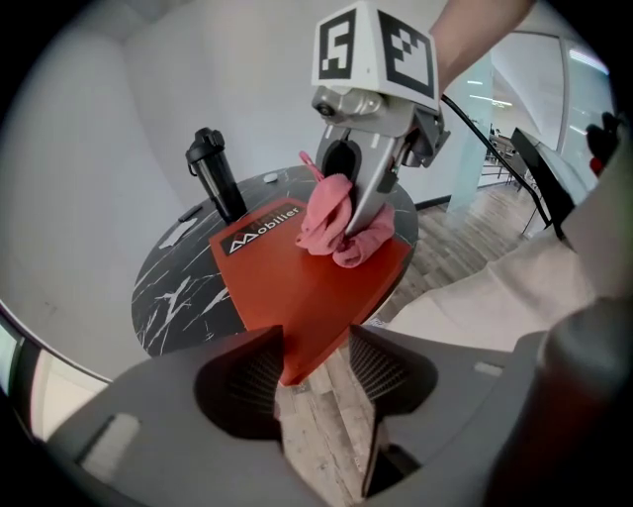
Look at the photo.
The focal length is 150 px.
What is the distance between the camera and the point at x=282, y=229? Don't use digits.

twenty-one centimetres

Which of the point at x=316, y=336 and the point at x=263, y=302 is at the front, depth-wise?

the point at x=316, y=336

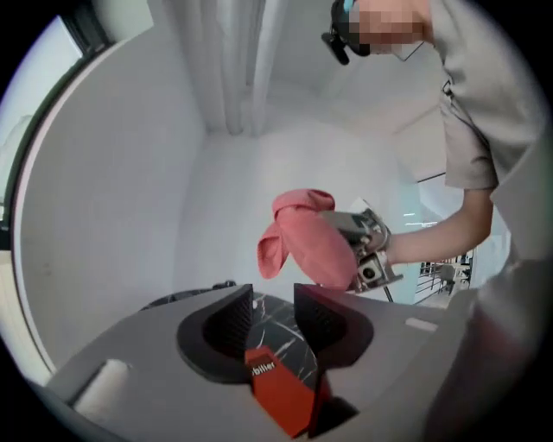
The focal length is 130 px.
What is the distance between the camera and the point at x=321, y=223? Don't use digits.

thirteen centimetres

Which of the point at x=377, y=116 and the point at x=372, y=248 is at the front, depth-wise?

the point at x=372, y=248

